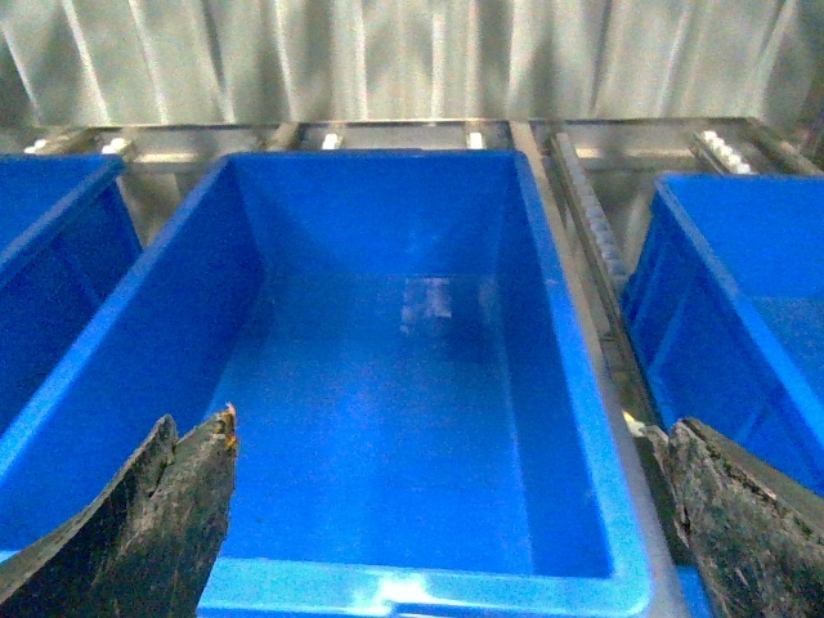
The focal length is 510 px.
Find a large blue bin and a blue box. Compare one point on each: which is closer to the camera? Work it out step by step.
Large blue bin: pixel (370, 299), depth ≈ 68.0 cm
Blue box: pixel (725, 292), depth ≈ 41.9 cm
Comparison: 41.9 < 68.0
Answer: blue box
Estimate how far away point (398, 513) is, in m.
0.444
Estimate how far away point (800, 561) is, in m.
0.071
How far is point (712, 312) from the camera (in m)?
0.438
